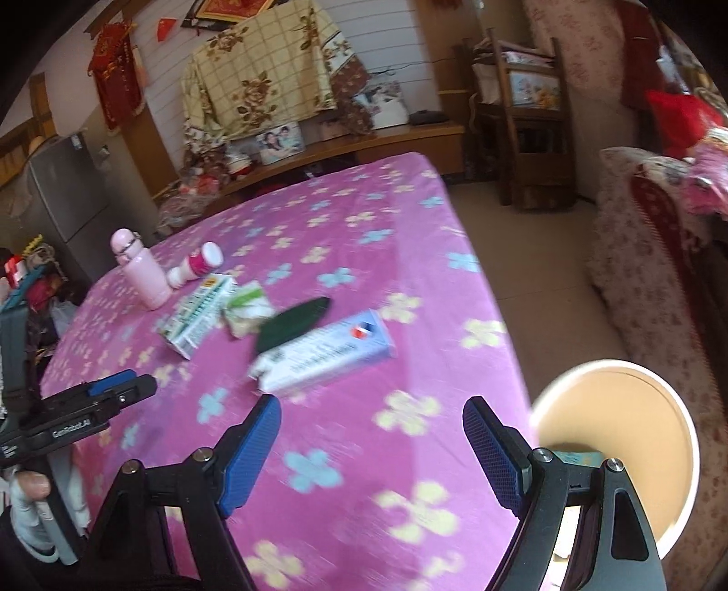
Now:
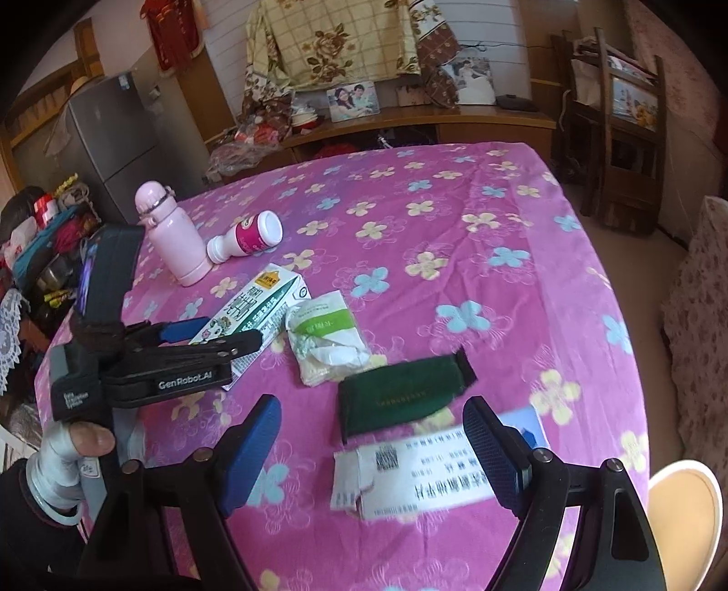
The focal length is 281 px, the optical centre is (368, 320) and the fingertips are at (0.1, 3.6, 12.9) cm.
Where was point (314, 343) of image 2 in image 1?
[239, 309]
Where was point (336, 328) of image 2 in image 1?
[252, 298]
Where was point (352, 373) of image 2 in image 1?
[263, 323]
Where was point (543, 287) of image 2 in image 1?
[399, 247]
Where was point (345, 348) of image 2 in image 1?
[257, 306]
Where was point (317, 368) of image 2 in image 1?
[242, 323]
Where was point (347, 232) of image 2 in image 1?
[266, 248]
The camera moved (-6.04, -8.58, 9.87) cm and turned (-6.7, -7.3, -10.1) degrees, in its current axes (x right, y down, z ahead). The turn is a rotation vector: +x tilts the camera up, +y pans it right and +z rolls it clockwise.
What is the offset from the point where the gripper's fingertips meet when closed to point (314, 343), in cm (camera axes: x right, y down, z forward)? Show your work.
In image 1: (239, 309)
Lens distortion: small
Without the rotation = (239, 309) rotated by (6.7, 7.3, 10.1) degrees = (285, 258)
Disparity in y = 258 − 343 = -85 px
Pixels from centre = 258 − 320 = -62 px
Depth = (focal length × move down − pixels from centre × move ahead) ÷ disparity = (281 × (-8.58) − (-62) × 9.87) ÷ (-85) = (-2410.98 − (-611.94)) ÷ (-85) = -1799.04 ÷ (-85) = 21.2 cm
Right of the camera = (x − centre x) × depth ÷ focal length = (314 − 368) × 21.2 ÷ 281 = -4.1 cm
Down from the camera = (y − centre y) × depth ÷ focal length = (343 − 320) × 21.2 ÷ 281 = 1.7 cm
From the fingertips = (right, down, depth) − fingertips = (-4.1, 1.7, 21.2) − (0.1, 3.6, 12.9) = (-4.2, -1.9, 8.3) cm
Between the fingers? no
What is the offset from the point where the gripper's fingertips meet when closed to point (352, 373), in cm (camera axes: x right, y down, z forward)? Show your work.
In image 1: (263, 323)
Lens distortion: small
Without the rotation = (263, 323) rotated by (6.7, 7.3, 10.1) degrees = (305, 276)
Disparity in y = 276 − 373 = -97 px
Pixels from centre = 276 − 320 = -44 px
Depth = (focal length × move down − pixels from centre × move ahead) ÷ disparity = (281 × (-8.58) − (-44) × 9.87) ÷ (-97) = (-2410.98 − (-434.28)) ÷ (-97) = -1976.7 ÷ (-97) = 20.4 cm
Right of the camera = (x − centre x) × depth ÷ focal length = (352 − 368) × 20.4 ÷ 281 = -1.2 cm
Down from the camera = (y − centre y) × depth ÷ focal length = (373 − 320) × 20.4 ÷ 281 = 3.8 cm
From the fingertips = (right, down, depth) − fingertips = (-1.2, 3.8, 20.4) − (0.1, 3.6, 12.9) = (-1.3, 0.2, 7.5) cm
Between the fingers? no
